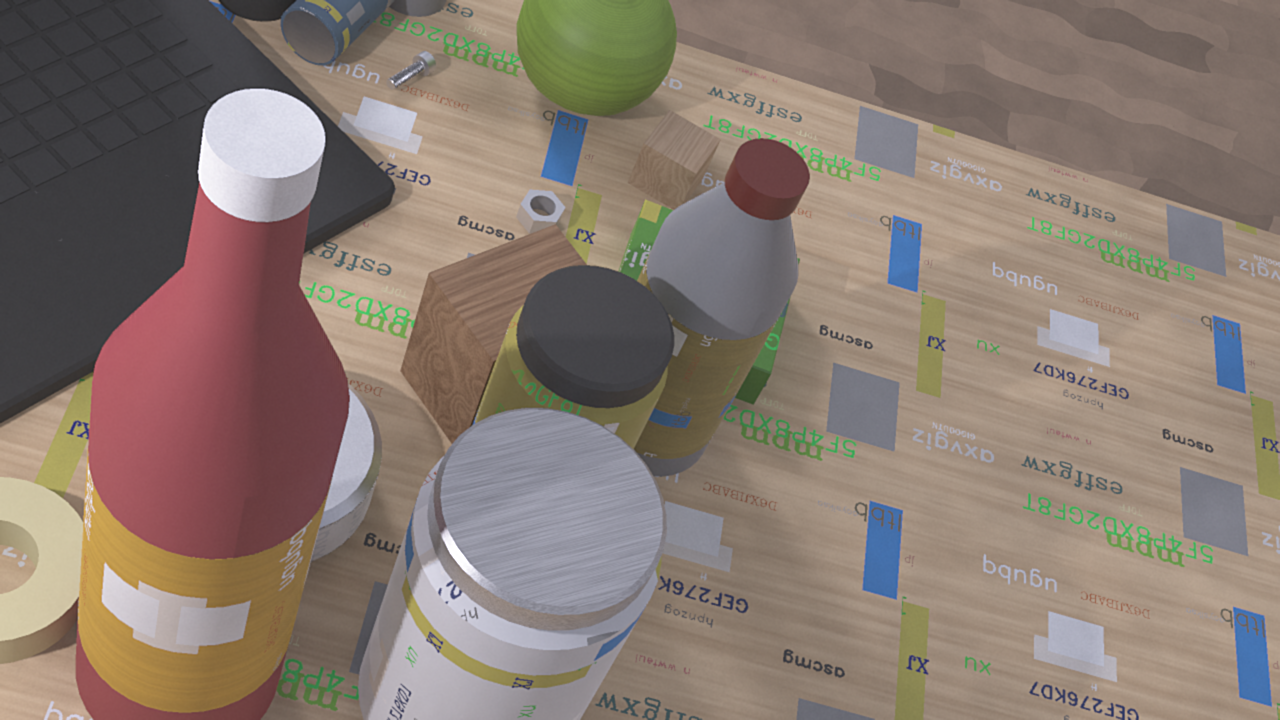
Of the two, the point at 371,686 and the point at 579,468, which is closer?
the point at 579,468

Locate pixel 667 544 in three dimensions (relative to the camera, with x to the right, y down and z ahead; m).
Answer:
(0.012, 0.080, 0.774)

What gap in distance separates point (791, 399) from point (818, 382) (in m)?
0.019

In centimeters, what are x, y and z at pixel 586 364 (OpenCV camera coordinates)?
(-2.0, 0.2, 65.1)

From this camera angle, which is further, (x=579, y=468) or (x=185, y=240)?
(x=185, y=240)

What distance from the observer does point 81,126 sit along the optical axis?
80.5cm

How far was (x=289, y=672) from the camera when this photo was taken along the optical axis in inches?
27.23

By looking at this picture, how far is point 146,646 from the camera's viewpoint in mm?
592

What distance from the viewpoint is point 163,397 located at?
502mm

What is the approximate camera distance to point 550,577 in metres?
0.574

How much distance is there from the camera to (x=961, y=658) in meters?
0.782

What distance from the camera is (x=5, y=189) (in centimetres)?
77.2

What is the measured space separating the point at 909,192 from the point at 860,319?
99 mm

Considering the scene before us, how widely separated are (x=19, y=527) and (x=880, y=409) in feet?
1.292

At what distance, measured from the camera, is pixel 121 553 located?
55.5 centimetres

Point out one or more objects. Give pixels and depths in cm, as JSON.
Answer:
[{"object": "cube", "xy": [673, 160], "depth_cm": 87.0}, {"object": "jar", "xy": [516, 574], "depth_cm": 57.1}]

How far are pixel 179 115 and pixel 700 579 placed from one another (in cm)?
32.1

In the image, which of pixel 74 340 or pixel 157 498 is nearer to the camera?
pixel 157 498
